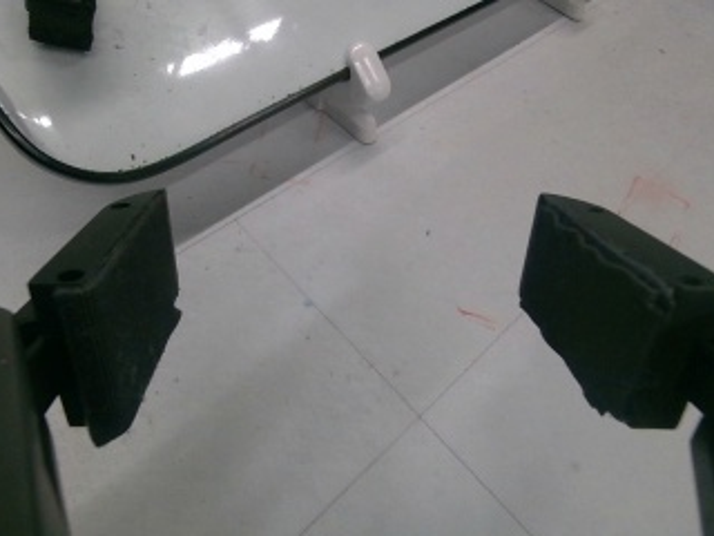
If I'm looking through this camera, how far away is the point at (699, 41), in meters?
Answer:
0.294m
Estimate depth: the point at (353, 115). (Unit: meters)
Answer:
0.198m
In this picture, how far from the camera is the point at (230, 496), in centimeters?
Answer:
12.7cm
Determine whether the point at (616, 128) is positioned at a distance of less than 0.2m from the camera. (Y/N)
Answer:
N
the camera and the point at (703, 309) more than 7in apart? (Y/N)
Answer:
N
